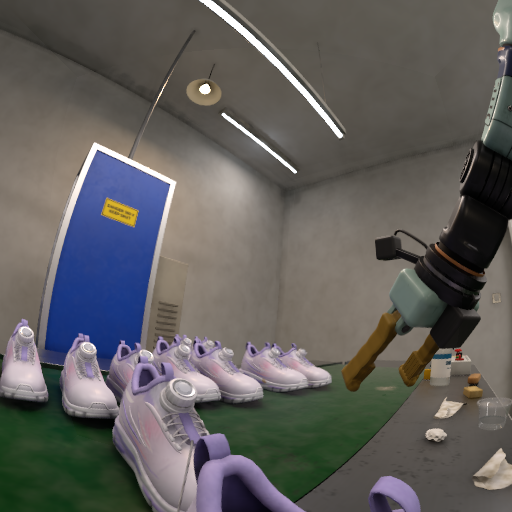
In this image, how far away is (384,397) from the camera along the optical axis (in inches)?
23.32

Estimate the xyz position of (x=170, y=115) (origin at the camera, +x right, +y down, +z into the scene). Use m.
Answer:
(-0.869, -1.427, 2.336)

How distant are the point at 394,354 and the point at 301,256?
159.1cm

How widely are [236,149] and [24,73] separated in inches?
93.91

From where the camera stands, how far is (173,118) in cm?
236.2

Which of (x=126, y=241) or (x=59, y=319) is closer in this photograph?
(x=59, y=319)

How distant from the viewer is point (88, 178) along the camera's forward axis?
31.18 inches

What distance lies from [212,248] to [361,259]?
154.9cm

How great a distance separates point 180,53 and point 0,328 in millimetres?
2139

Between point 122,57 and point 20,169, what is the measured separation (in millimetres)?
1241

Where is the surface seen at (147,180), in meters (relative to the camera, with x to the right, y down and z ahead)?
(-0.438, -0.305, 0.980)

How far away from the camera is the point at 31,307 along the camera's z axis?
129.9cm

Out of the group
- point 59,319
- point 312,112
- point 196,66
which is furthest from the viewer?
point 312,112

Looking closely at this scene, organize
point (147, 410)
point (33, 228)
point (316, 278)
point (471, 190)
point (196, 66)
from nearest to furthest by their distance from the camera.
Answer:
point (471, 190) < point (147, 410) < point (33, 228) < point (196, 66) < point (316, 278)

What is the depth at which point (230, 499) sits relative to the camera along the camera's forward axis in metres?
0.083

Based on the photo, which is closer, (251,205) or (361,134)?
(361,134)

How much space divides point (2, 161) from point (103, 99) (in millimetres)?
1046

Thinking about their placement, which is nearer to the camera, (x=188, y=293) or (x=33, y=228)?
(x=33, y=228)

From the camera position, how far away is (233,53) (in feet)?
5.387

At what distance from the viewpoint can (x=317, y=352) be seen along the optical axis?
2.689m

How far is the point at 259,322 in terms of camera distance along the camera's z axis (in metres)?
2.951

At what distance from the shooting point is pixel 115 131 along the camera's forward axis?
188.6cm

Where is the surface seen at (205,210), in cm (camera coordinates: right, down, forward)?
(-50.1, -45.1, 256.8)
